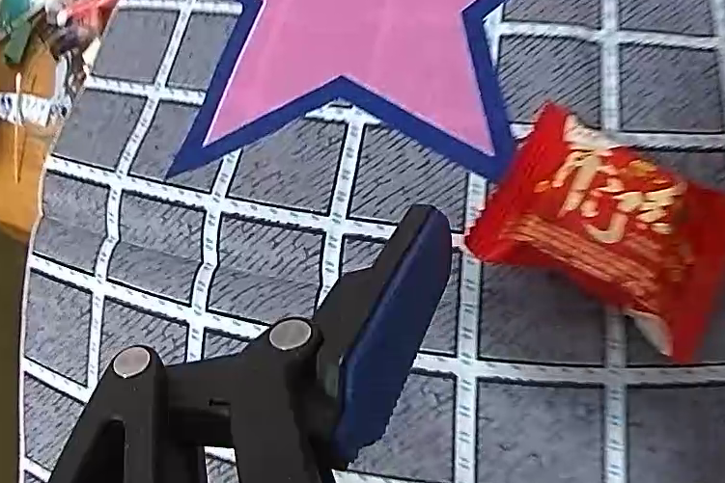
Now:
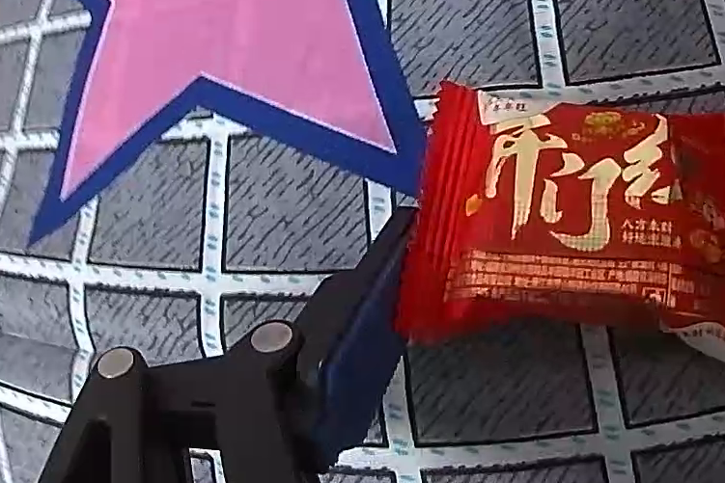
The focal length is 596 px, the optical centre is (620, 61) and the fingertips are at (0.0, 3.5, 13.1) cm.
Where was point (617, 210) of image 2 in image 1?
[629, 225]
